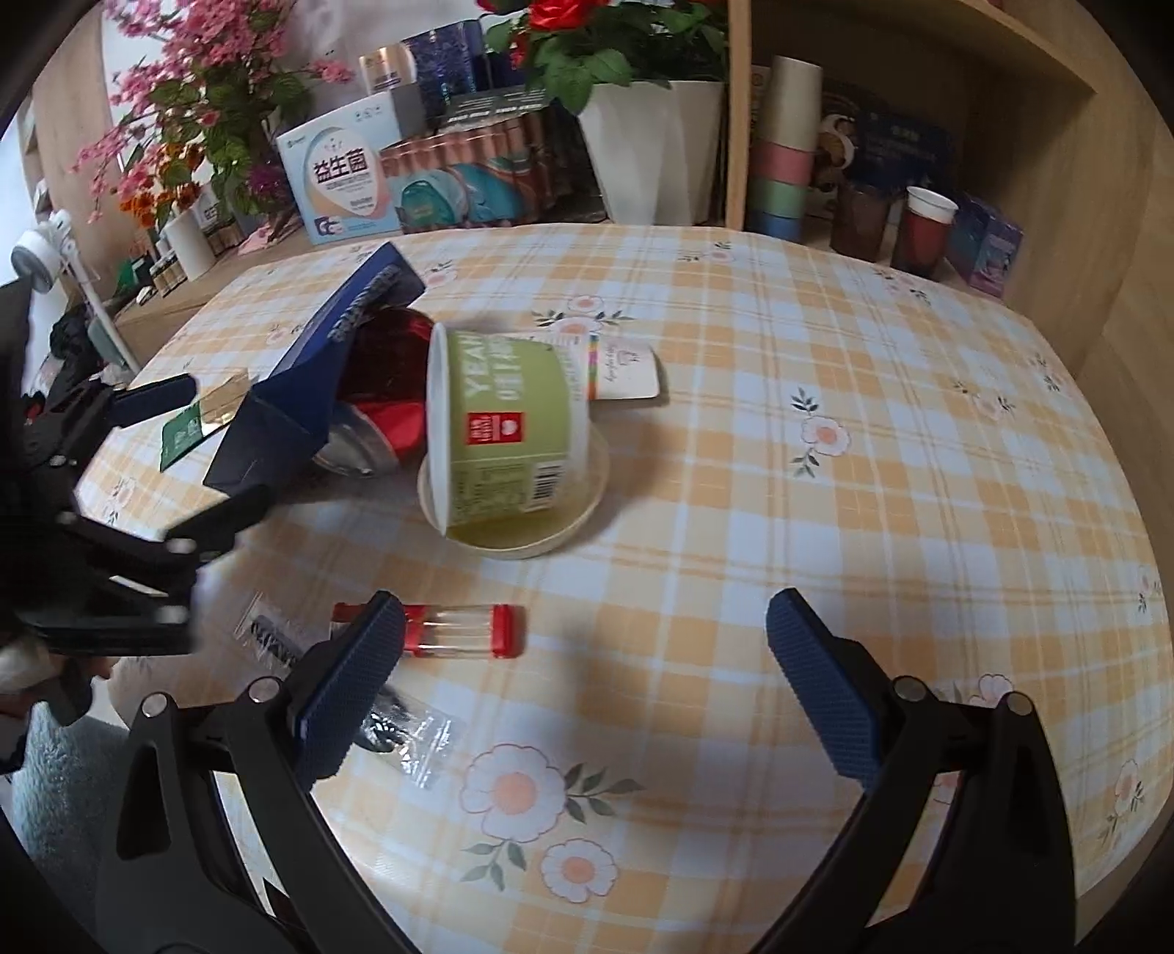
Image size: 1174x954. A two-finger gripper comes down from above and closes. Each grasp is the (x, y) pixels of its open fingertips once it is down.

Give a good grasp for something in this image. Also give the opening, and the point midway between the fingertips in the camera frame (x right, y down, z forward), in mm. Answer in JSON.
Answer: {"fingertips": [[410, 487], [575, 351]], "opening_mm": 89, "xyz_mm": [-33, -22, 168]}

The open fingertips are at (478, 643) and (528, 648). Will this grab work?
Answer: Yes

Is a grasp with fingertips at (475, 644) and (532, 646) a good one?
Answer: Yes

